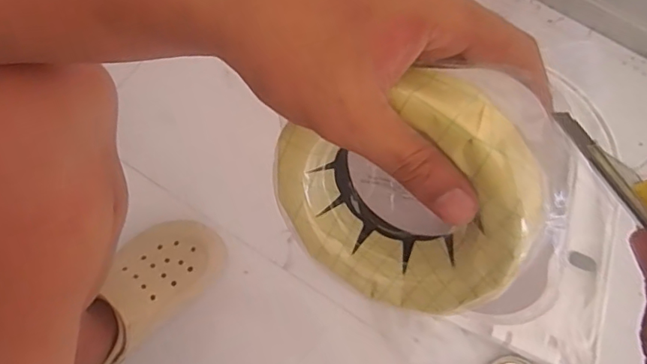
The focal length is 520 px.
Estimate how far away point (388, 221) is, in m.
0.232
